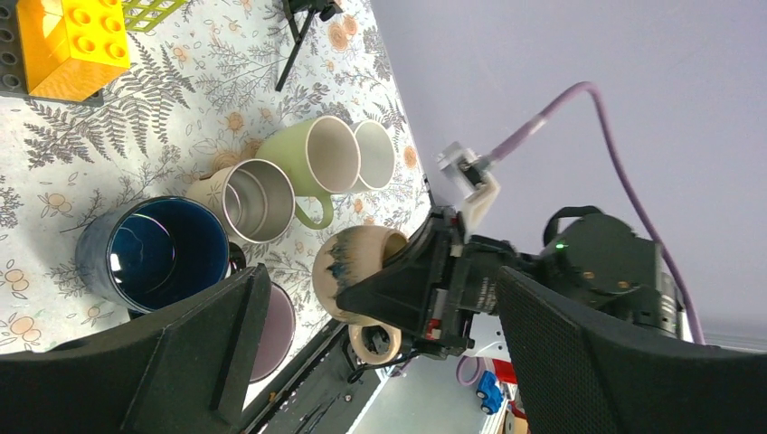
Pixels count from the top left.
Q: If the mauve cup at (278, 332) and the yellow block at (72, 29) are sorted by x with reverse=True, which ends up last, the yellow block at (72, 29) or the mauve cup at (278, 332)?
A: the yellow block
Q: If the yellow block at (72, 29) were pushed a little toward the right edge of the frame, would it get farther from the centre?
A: no
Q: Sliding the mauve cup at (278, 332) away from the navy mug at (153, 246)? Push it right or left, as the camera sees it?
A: right
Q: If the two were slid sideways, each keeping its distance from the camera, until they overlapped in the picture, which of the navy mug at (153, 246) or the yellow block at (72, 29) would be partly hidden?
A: the navy mug
